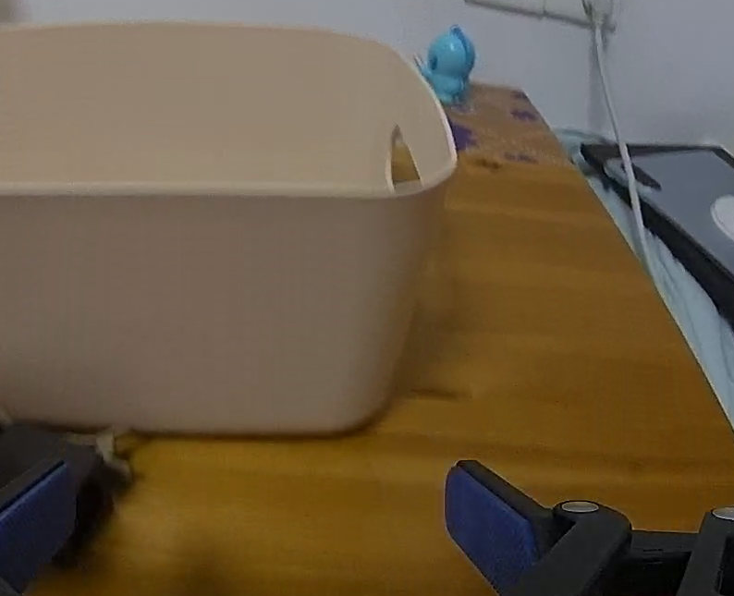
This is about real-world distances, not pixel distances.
Q: how far away is point <723, 366> from point <413, 211>
A: roughly 417 mm
Q: Which has the larger depth value, point <413, 211> or point <602, 313>?
A: point <602, 313>
Q: How far do you reckon point <602, 313> is from point <673, 528>?
A: roughly 152 mm
Q: Distance from point <706, 277> to point <583, 459>?
A: roughly 342 mm
Q: Tell me how far into the scene point <287, 440> sits, measured from the camera.
A: roughly 279 mm
Q: Find how much deeper point <723, 366> is than point <583, 459> in this image.
A: roughly 221 mm
Q: What's the distance from my viewpoint to point <706, 277>?
A: roughly 554 mm
Q: how far away is point <673, 528> from the camera in this shot
A: roughly 264 mm
